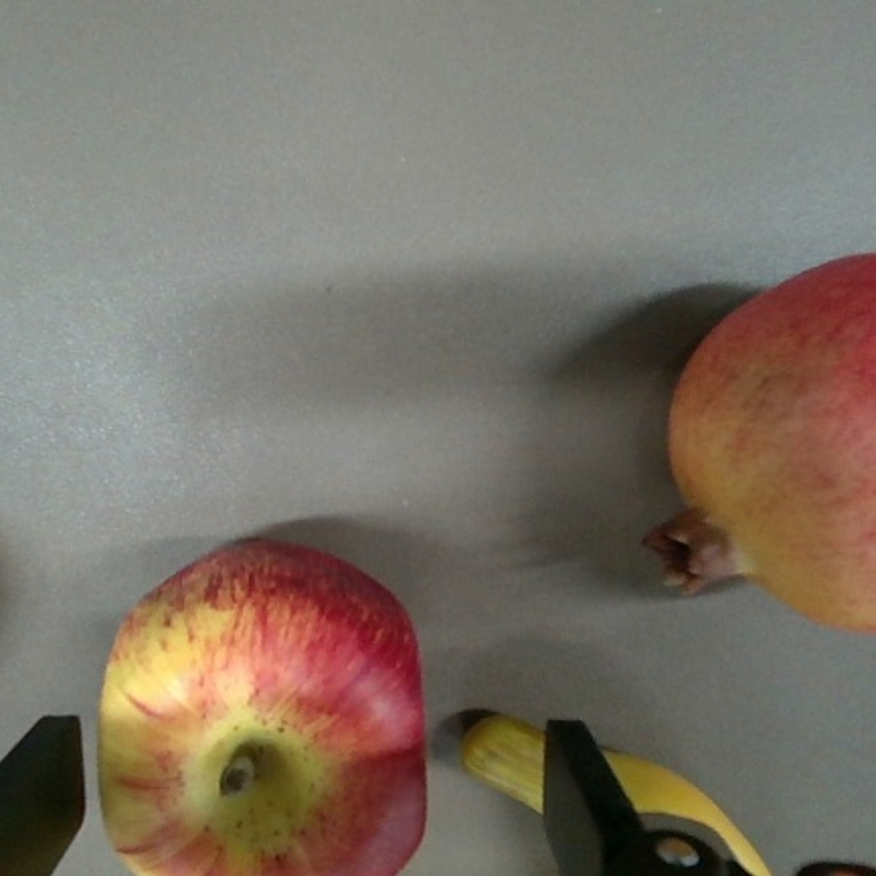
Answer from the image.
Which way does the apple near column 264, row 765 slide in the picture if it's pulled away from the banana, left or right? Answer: left
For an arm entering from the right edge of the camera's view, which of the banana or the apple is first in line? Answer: the banana
